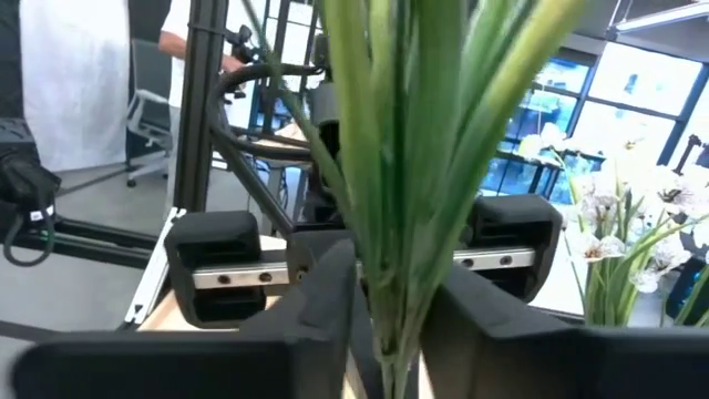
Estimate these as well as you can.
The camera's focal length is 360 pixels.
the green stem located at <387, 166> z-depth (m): 0.08
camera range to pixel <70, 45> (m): 2.56
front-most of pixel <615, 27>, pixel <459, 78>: pixel <459, 78>
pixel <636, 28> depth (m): 4.06
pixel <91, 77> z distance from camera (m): 2.74
